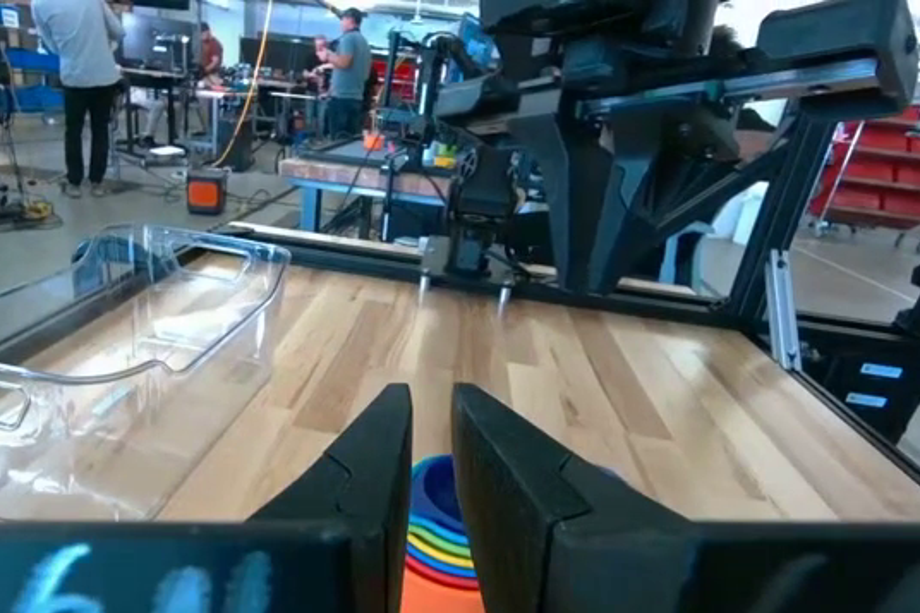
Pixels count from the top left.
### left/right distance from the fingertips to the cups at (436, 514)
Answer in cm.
Right 1.2 cm

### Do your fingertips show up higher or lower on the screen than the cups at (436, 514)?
Higher

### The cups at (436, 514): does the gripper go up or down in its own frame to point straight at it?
Down

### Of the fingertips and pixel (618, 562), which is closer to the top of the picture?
The fingertips

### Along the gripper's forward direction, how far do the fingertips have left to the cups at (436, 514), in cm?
10.2 cm

